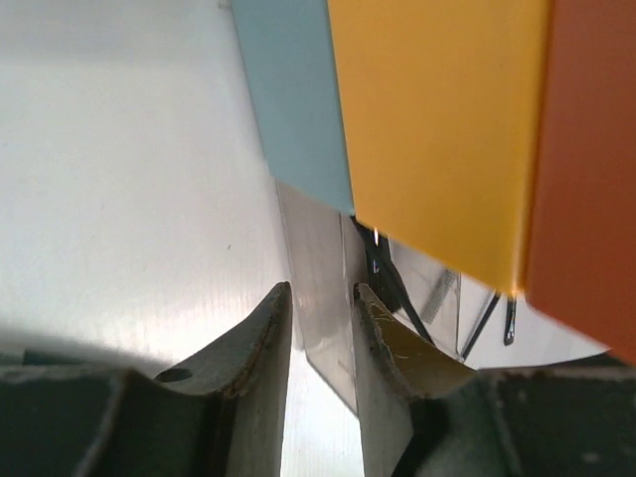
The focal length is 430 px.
From the camera, how far is pixel x=103, y=266 in inches?
7.8 inches.

Estimate the real-world distance between pixel x=498, y=234 and pixel x=224, y=350. I need it in inches.
2.8 inches.

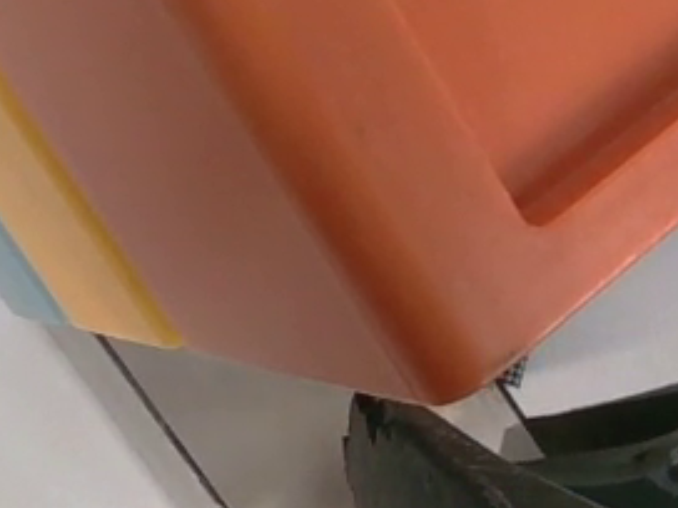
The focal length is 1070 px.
From the camera, how far is pixel x=674, y=78 in inches?
4.3 inches.

Estimate the real-world distance between pixel x=454, y=382 and pixel x=280, y=491. I need it in inches.
9.4 inches.

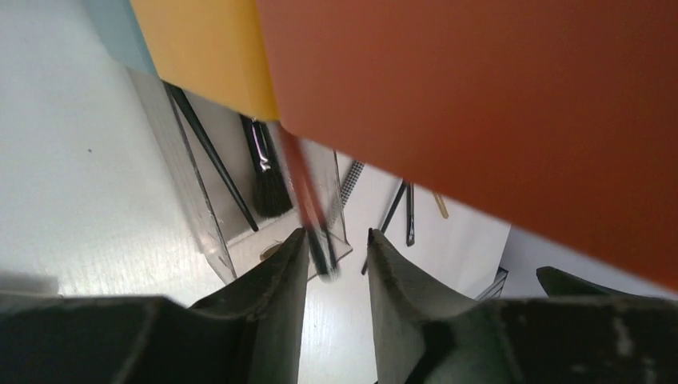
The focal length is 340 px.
From the camera, how far is pixel x=81, y=245 in inches?
7.3 inches.

Estimate the real-world distance between pixel x=71, y=206 and pixel x=12, y=238. I need it in inches.
1.1 inches.

